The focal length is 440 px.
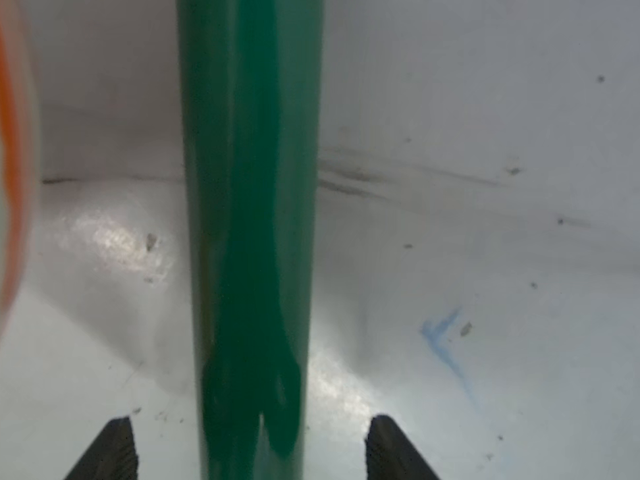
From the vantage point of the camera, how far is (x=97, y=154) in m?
0.084

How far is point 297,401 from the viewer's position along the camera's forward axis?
10.9cm

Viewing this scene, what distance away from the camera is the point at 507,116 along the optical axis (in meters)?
0.092

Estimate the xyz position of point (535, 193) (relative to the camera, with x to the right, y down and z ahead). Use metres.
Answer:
(0.042, -0.010, 0.100)

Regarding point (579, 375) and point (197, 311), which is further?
point (579, 375)

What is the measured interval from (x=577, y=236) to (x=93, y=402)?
0.381 ft

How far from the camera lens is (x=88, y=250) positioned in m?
0.092

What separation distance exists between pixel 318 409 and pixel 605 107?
0.281 ft

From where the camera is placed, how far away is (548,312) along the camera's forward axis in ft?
0.366

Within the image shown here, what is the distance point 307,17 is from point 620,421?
11.5 cm

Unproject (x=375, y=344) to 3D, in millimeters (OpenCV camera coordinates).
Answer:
(11, 22, 110)

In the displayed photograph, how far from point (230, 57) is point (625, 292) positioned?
0.096 m

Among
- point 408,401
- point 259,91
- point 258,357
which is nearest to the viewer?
point 259,91

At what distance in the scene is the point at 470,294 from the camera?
0.353 feet

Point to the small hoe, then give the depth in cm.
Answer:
(246, 131), 7.8 cm

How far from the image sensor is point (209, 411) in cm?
10.5

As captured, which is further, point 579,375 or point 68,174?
point 579,375

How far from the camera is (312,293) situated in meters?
0.103
